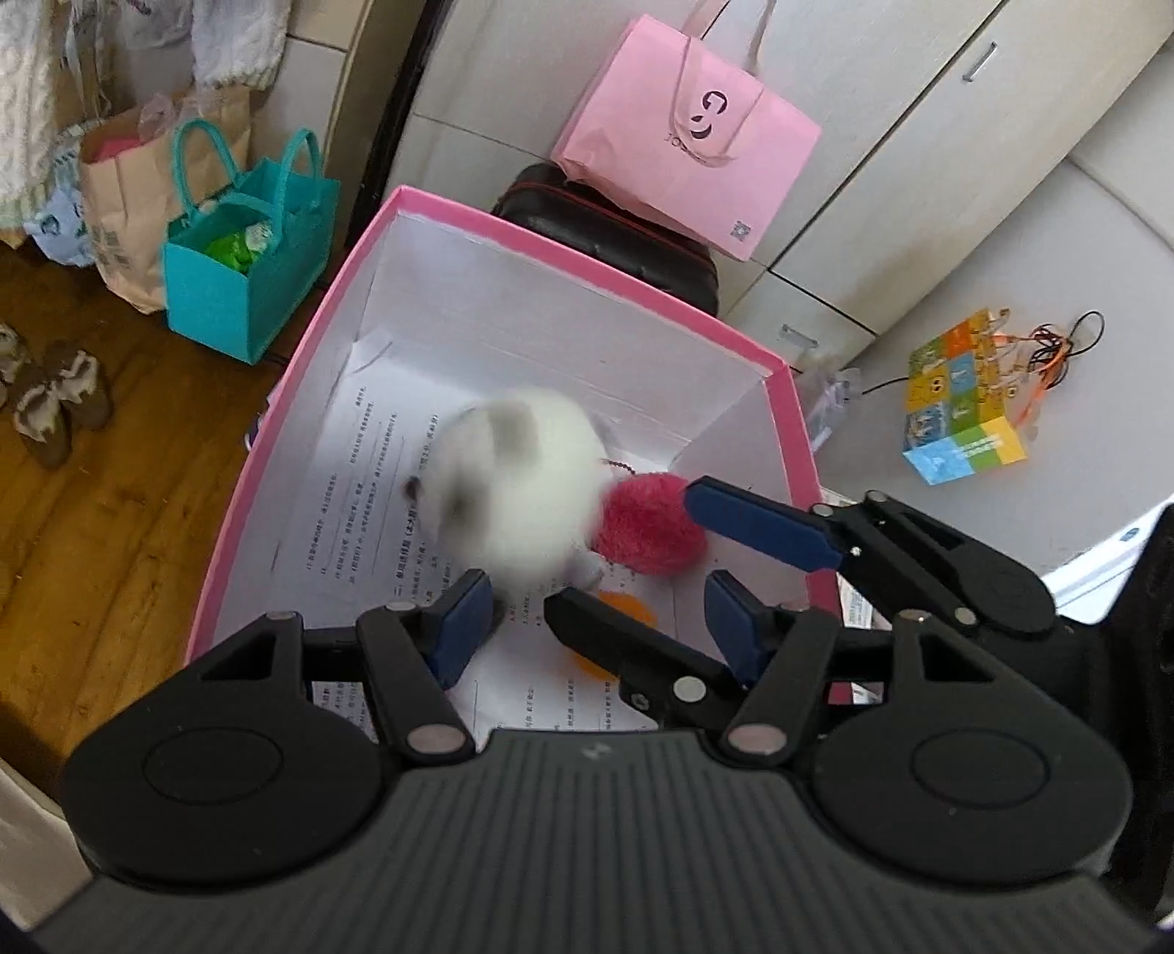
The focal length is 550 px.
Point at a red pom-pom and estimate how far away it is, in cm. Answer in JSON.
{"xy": [650, 534], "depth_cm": 26.6}
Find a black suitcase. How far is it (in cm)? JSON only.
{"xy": [544, 203], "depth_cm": 70.0}
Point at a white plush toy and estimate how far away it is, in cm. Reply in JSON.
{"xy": [503, 448], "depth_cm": 19.9}
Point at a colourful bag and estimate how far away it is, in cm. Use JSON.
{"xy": [674, 130], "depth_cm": 65.3}
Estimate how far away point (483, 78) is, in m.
0.683
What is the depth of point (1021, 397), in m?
0.691
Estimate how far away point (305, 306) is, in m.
0.933
